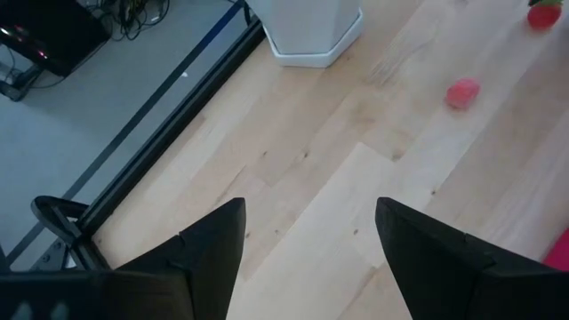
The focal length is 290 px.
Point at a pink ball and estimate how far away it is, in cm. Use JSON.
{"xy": [463, 92], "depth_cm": 28.9}
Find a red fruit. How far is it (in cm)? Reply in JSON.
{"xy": [548, 14], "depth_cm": 29.8}
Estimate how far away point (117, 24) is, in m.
2.023
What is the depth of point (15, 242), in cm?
159.9
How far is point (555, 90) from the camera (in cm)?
28.1
